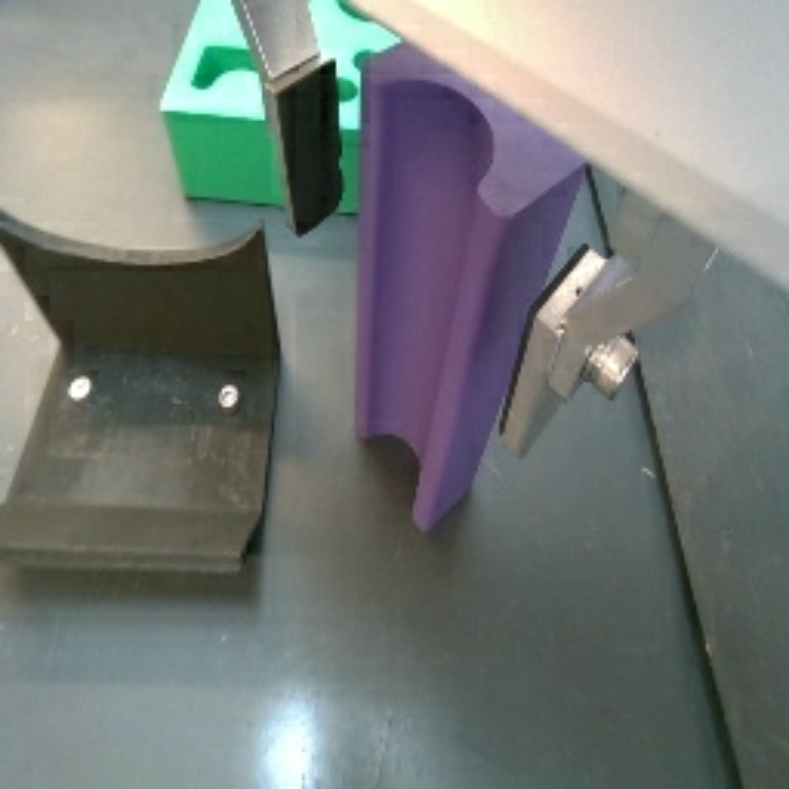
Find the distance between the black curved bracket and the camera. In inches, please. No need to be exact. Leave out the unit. 10
